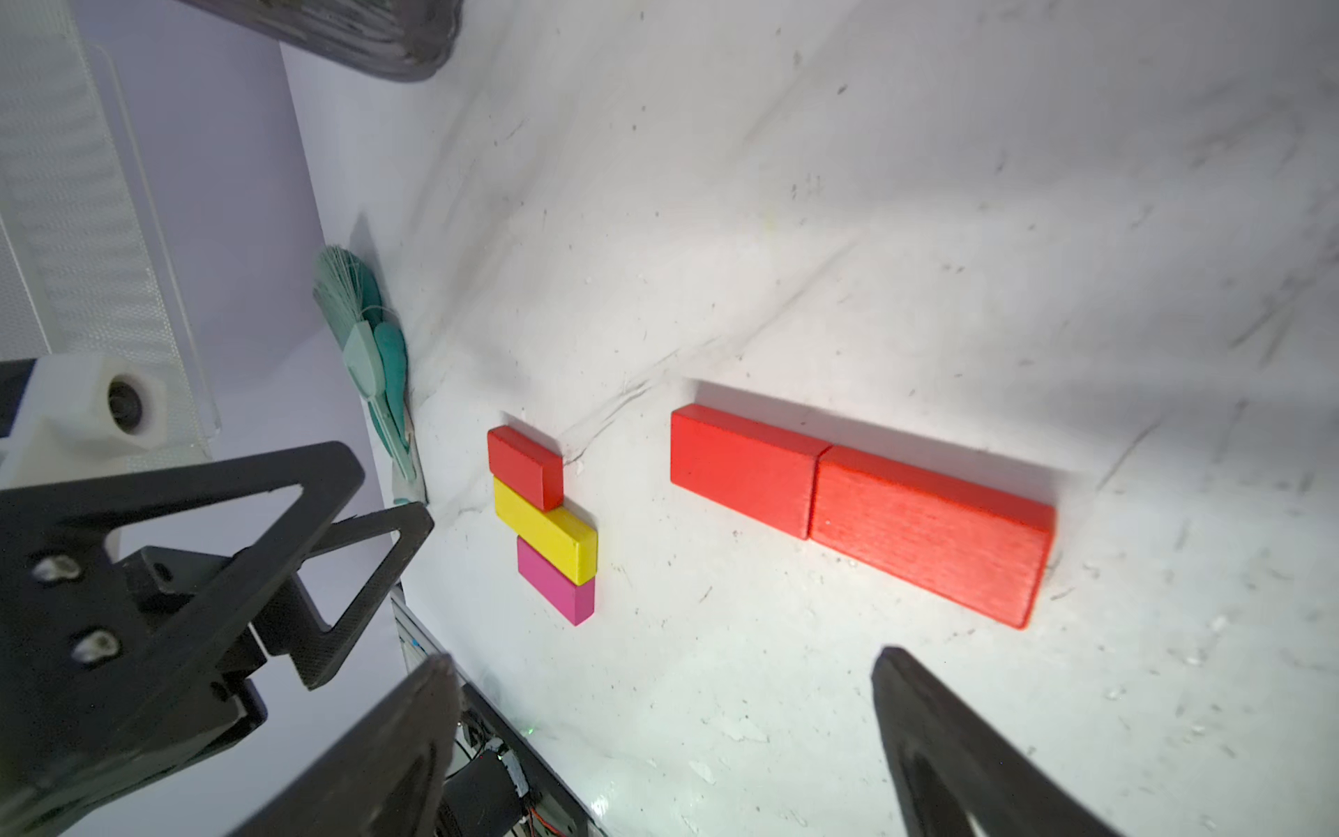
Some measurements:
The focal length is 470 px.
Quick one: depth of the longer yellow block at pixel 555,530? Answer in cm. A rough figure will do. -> 27 centimeters
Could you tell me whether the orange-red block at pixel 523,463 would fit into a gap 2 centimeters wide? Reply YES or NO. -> NO
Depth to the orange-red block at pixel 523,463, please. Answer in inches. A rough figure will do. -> 11 inches
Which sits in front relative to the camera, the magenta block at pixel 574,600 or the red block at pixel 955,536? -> the red block
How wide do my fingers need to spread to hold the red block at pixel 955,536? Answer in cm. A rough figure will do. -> 3 centimeters
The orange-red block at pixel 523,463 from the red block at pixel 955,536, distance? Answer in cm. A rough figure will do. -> 22 centimeters
